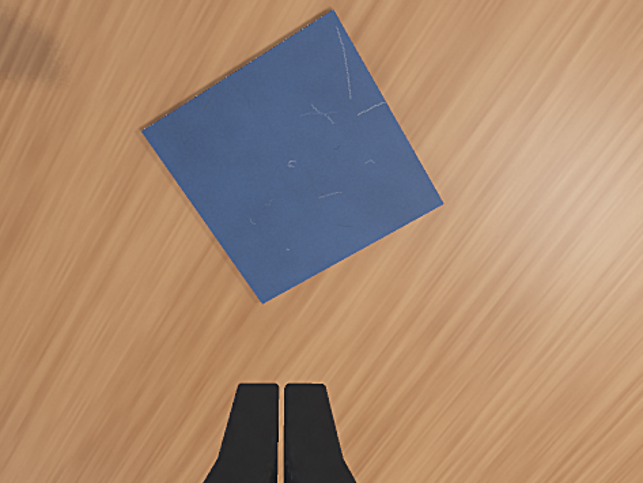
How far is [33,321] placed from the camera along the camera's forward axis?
0.265 m

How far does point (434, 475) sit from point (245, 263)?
119 millimetres

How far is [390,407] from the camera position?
0.279 meters

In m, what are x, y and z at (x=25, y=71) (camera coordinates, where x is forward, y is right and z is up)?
(0.232, -0.097, 0.055)

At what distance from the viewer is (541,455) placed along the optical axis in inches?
11.30

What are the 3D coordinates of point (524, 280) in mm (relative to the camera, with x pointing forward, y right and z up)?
(259, 73, -14)

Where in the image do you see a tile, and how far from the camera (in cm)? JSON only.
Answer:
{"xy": [295, 159], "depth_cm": 24.1}

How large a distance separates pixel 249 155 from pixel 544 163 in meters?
0.100

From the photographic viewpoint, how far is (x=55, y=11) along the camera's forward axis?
225 mm

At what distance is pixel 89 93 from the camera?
0.770 feet

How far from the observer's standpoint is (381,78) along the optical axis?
233 mm

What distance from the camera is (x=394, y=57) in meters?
0.231

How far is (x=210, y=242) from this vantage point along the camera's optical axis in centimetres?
25.4
